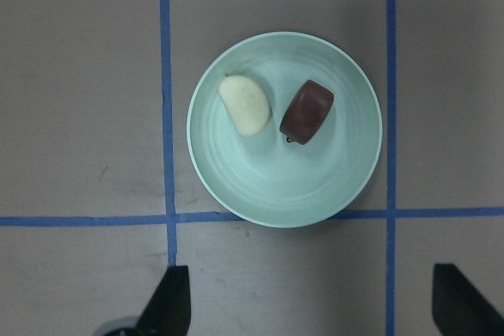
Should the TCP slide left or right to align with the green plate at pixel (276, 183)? Looks like left.
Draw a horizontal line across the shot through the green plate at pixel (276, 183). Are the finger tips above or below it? The finger tips appear below the green plate at pixel (276, 183) in the shot.
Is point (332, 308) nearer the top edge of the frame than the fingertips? No.
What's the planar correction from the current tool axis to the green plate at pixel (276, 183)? Move the gripper 0.014 metres to the left and 0.029 metres down.
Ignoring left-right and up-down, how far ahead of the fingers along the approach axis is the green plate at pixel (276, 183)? About 0.272 metres.
